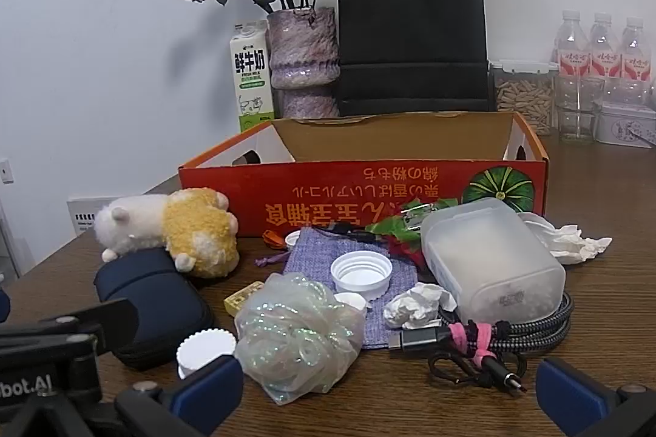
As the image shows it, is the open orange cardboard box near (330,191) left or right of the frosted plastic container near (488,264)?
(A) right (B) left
B
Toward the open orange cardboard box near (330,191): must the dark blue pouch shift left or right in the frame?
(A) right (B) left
A
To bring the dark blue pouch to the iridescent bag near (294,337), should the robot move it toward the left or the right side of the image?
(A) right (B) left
A
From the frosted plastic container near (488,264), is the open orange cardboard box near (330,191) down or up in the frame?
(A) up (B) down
A
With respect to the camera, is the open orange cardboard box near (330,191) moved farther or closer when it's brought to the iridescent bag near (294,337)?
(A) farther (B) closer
B
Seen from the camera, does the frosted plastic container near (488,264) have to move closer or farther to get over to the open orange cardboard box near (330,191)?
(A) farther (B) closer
A
